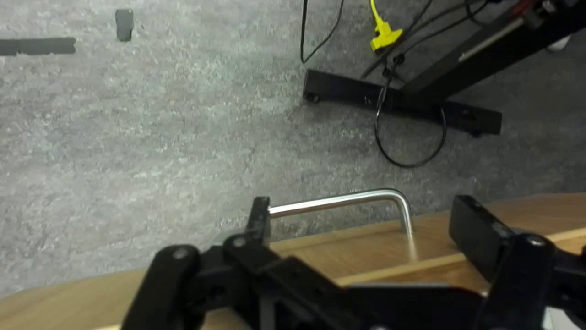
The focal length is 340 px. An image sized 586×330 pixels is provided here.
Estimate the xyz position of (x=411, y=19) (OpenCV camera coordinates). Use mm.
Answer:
(367, -454, 1047)

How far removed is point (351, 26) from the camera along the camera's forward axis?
1035 millimetres

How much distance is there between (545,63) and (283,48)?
838mm

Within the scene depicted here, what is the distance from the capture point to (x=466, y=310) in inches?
3.38

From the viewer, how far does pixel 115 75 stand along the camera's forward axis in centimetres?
94.4

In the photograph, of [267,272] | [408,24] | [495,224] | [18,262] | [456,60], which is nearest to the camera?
[267,272]

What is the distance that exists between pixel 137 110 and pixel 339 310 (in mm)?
993

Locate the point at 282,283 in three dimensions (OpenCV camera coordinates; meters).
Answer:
(-0.003, 0.031, 0.088)

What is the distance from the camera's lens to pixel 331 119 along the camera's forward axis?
3.279 ft

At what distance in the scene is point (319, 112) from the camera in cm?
99.8

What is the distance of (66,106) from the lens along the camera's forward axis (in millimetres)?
919

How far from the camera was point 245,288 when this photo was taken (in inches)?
4.56

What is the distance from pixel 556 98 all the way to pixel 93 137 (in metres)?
1.40

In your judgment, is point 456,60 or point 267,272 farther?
point 456,60

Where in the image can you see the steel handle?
[334, 202]

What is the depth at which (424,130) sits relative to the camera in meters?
1.00

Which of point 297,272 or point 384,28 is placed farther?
point 384,28

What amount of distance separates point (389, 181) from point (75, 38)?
987 mm
